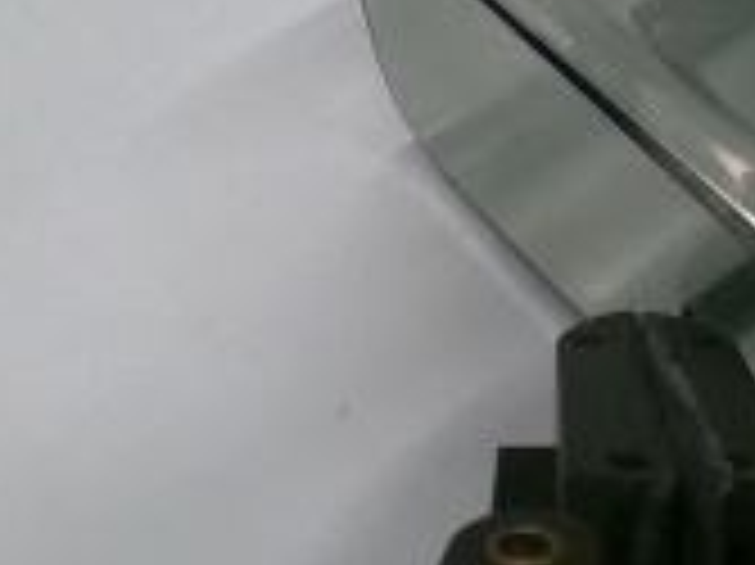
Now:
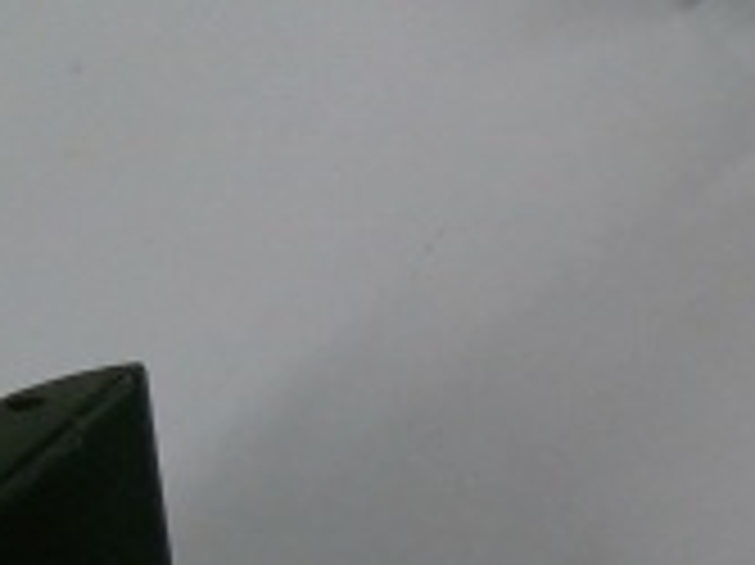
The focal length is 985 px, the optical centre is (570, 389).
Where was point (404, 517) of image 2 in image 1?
out of view
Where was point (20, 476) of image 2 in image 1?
on the gripper
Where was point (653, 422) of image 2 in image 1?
out of view
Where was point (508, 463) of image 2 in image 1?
out of view
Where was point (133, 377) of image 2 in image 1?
on the gripper
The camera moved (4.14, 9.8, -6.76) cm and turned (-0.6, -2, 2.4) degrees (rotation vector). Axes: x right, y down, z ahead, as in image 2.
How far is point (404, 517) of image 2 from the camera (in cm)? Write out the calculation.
Match in image 1: out of view, so can't triangulate
Depth by eye ≈ 14.4 cm
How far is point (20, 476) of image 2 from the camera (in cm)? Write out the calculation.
Match in image 1: it moves with the camera, so can't triangulate
Depth by eye ≈ 7.0 cm
